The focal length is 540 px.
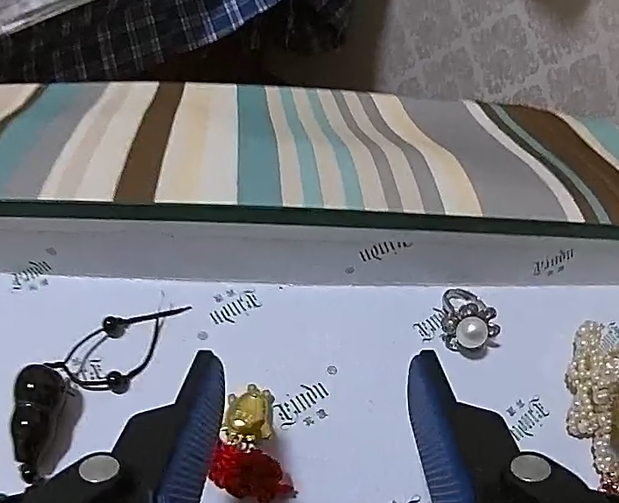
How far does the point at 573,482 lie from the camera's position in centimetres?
7.3

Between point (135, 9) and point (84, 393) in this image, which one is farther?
point (135, 9)

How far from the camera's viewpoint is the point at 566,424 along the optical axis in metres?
0.168

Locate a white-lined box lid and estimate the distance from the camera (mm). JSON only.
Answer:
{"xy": [300, 242], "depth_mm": 181}

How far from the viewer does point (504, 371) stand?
0.180 m

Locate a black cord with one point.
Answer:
(42, 413)

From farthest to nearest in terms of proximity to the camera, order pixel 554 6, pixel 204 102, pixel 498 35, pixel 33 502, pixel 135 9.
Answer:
pixel 498 35, pixel 554 6, pixel 135 9, pixel 204 102, pixel 33 502

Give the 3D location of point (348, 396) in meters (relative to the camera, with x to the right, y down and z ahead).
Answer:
(0.012, 0.046, 0.168)

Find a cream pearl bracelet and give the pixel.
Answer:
[607, 400]

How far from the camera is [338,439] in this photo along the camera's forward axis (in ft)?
0.518

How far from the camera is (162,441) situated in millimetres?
88

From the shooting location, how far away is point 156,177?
21.8 centimetres

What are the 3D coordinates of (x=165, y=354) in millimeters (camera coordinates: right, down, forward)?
(-47, 34, 169)

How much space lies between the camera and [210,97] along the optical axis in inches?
12.05

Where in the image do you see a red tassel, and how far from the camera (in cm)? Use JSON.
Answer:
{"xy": [250, 473], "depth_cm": 13.8}

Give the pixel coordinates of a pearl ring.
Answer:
[467,325]

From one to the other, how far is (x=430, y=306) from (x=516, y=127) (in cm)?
18.1

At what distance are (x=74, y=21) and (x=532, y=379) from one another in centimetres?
54.8

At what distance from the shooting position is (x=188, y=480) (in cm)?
8.8

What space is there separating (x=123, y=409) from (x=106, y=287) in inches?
1.89

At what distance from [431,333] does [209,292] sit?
0.080 metres
